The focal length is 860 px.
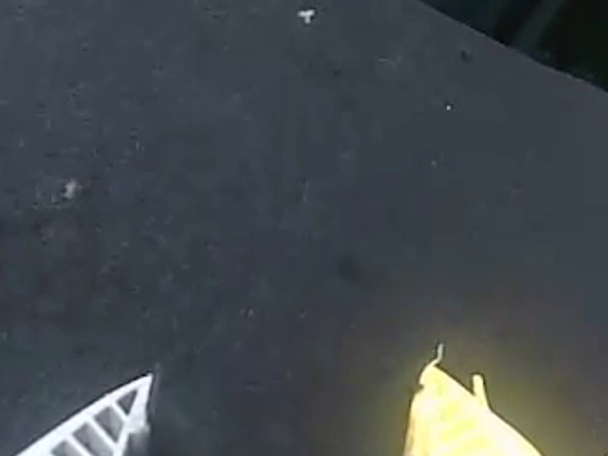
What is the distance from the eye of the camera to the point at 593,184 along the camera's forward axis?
432mm

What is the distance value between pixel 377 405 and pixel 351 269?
0.207 feet

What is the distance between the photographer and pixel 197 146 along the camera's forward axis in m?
0.370

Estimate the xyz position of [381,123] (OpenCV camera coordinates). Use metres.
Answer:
(0.037, -0.050, 0.419)

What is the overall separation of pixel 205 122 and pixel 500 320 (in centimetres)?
15.3

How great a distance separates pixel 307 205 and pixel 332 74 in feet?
0.319

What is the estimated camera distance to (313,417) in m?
0.294

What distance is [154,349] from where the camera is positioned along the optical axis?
0.962ft

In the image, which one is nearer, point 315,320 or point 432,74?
point 315,320

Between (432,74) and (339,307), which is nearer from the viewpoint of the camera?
(339,307)

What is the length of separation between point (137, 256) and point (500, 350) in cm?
14.7

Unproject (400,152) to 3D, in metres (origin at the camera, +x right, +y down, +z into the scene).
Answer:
(0.045, -0.035, 0.408)

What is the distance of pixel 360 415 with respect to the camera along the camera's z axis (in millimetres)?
300

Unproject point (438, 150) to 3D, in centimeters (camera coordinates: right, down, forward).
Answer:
(6.4, -3.7, 41.7)

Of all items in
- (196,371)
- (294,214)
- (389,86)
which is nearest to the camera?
(196,371)

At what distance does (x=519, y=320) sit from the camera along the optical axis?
1.163ft

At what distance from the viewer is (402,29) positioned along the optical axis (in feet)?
1.592

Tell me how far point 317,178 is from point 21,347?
0.153m

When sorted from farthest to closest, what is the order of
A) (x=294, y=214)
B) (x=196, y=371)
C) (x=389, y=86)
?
(x=389, y=86), (x=294, y=214), (x=196, y=371)

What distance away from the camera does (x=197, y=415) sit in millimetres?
281

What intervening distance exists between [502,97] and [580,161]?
0.178 ft

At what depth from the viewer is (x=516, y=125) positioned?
0.449m

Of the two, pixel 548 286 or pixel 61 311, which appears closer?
pixel 61 311
